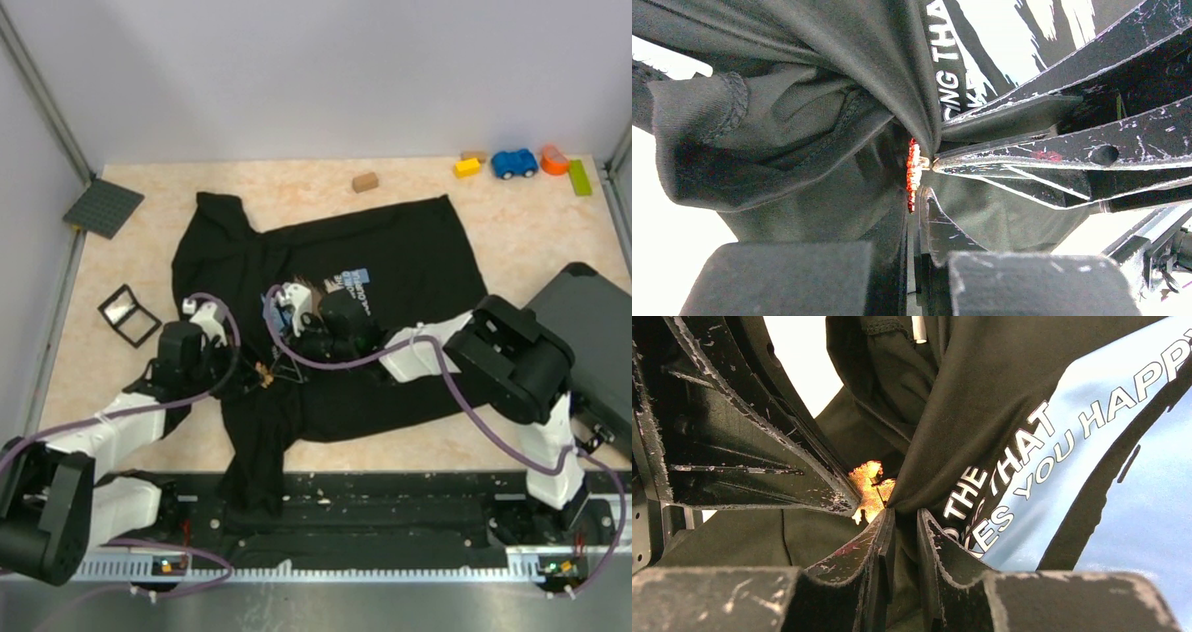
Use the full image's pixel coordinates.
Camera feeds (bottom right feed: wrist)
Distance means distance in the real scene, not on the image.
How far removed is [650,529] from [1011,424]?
1.020ft

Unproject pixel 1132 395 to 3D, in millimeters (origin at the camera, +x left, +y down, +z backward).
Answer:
(-98, -36, -125)

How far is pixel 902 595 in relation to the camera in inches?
6.04

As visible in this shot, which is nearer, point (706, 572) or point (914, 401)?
point (706, 572)

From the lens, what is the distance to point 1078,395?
0.125m

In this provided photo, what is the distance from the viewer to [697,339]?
8.1 centimetres

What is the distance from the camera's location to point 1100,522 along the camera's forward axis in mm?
128

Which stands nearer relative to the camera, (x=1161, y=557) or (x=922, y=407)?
(x=1161, y=557)

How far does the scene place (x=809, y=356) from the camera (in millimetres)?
225

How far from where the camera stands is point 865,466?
14.8cm

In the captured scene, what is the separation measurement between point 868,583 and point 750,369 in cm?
8.2

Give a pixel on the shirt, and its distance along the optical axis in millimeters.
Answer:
[975,414], 148 millimeters

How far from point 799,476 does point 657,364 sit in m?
0.063

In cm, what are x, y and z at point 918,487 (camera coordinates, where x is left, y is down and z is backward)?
(-0.3, 0.6, -14.3)

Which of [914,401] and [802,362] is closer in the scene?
[914,401]

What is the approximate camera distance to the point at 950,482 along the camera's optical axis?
141 millimetres

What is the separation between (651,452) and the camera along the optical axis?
0.102m

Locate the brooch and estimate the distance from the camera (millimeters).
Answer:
[870, 488], 151 millimeters
